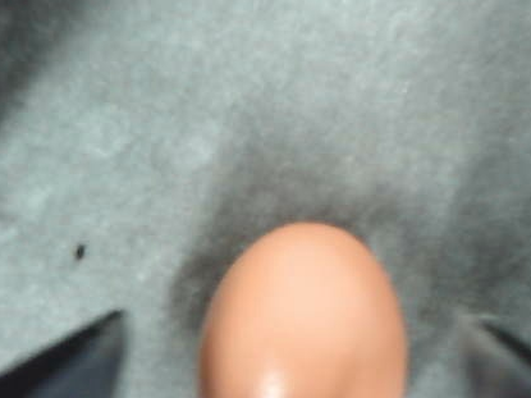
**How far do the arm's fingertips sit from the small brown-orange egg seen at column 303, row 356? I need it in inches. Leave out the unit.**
1.0

